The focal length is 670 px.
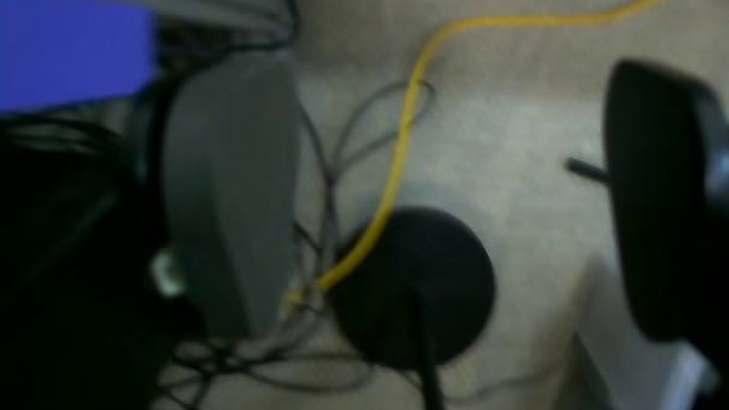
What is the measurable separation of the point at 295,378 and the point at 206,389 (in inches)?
4.50

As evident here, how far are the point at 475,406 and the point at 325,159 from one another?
395mm

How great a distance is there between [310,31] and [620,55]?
396mm

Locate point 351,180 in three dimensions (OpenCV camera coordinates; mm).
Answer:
(-14, -32, 862)

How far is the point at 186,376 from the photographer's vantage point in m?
0.919

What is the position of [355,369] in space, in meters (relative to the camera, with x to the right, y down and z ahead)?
(-0.007, 0.216, 0.919)

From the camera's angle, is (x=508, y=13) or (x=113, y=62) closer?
(x=113, y=62)

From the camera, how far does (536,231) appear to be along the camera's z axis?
87.3 centimetres

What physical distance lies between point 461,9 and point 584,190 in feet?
0.944

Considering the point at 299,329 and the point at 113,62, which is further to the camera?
the point at 299,329

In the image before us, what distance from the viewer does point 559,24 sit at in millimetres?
812

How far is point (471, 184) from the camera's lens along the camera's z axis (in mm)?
860

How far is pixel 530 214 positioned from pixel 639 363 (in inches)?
9.65

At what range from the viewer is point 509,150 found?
84.9 cm

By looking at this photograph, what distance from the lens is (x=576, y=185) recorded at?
858mm

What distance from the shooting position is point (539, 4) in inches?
31.75

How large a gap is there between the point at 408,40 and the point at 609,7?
0.262 metres

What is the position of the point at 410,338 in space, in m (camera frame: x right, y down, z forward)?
(0.063, 0.172, 0.885)

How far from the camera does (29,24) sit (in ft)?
0.794

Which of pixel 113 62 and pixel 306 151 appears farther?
pixel 306 151

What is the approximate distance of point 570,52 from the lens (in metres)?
0.820
